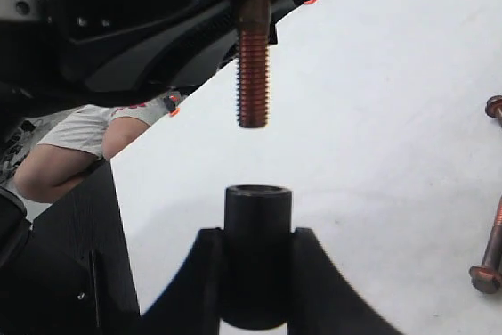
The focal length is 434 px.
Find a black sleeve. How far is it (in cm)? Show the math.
Pixel: (257, 237)
Opposite edges: (253, 330), (260, 186)
Apparent size = √((260 − 253)² + (330 − 186)²) = 144 px
True size ≈ 3.4 cm
Depth = focal length × true size ÷ apparent size = 434 × 3.4 ÷ 144 = 10.2 cm
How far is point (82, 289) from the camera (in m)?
0.483
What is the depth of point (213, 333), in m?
0.071
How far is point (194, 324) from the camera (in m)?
0.071
